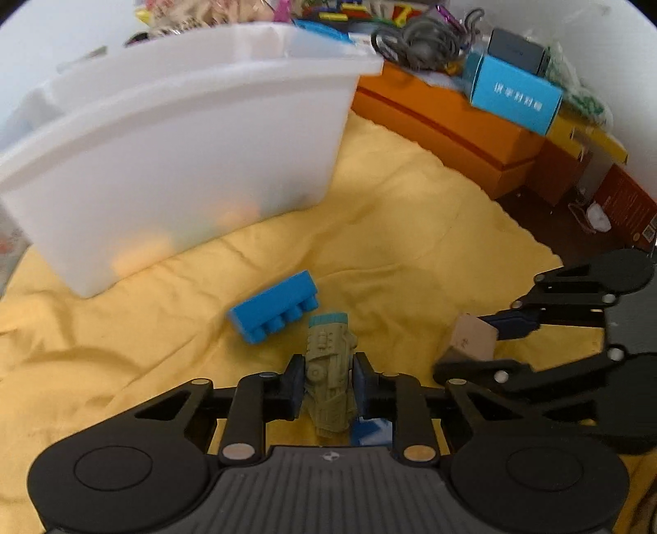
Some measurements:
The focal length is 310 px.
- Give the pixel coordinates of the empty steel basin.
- Not in this picture.
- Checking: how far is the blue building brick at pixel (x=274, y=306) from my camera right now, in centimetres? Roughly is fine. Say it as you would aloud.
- Sixteen centimetres.
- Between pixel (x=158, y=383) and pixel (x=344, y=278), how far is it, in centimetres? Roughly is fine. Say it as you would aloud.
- Fourteen centimetres.
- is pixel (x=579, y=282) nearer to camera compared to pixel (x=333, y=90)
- Yes.
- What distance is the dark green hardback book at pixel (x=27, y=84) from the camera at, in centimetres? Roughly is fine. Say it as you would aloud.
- Dark green hardback book not visible.
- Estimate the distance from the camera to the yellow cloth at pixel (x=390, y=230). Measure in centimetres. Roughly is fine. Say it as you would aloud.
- Twenty-four centimetres.
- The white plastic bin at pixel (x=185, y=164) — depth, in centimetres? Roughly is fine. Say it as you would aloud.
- Sixteen centimetres.
